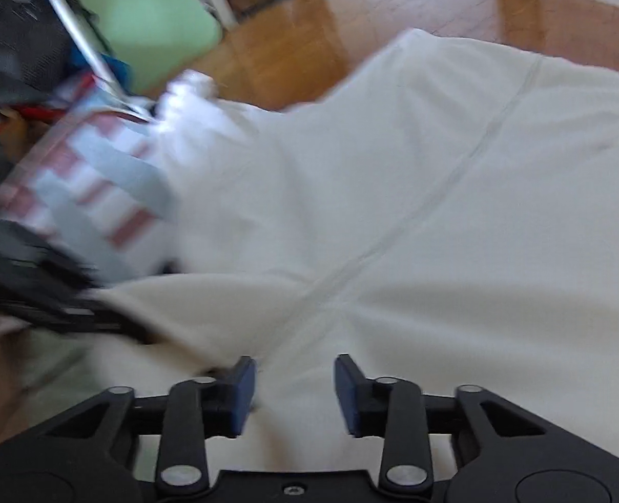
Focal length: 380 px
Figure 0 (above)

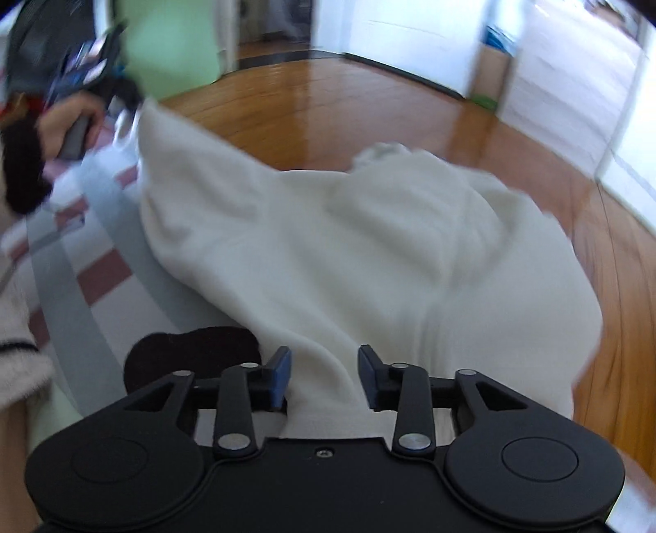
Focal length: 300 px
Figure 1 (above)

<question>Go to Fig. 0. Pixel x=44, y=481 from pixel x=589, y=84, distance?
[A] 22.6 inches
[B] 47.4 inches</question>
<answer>A</answer>
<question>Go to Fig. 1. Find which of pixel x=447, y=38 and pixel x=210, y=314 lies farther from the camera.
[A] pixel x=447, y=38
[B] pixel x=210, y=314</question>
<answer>A</answer>
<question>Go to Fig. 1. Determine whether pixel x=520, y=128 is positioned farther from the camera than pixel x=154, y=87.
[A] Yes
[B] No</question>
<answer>A</answer>
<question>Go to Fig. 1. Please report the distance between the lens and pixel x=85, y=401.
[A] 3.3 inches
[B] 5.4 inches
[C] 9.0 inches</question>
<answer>C</answer>
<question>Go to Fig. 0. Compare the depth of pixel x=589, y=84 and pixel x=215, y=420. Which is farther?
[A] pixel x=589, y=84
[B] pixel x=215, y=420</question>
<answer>A</answer>
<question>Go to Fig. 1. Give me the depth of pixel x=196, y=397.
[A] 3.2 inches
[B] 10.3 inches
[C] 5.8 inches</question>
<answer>A</answer>
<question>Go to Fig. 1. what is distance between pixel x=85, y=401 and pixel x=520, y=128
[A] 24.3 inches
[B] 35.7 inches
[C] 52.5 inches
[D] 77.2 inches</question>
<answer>C</answer>
